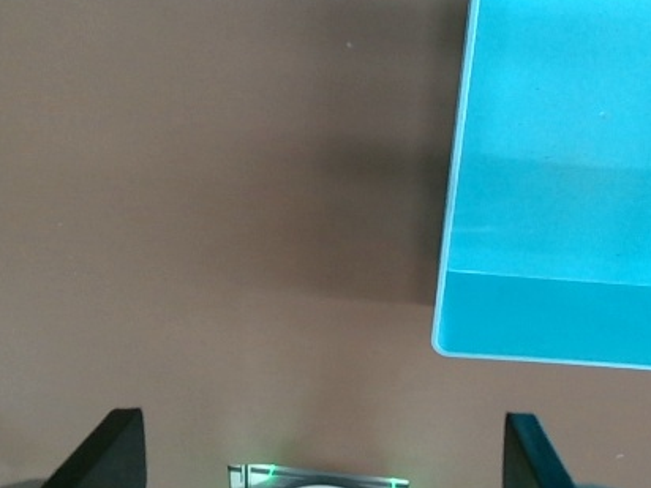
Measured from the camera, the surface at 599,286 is 516 millimetres away.
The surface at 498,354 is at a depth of 445 millimetres.
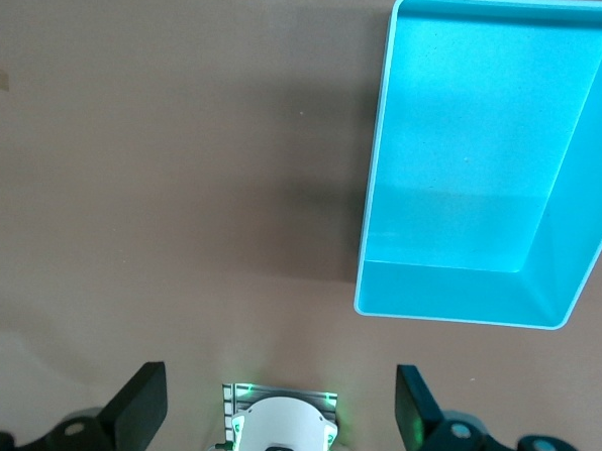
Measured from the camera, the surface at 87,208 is 528 millimetres away.
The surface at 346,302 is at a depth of 566 millimetres.
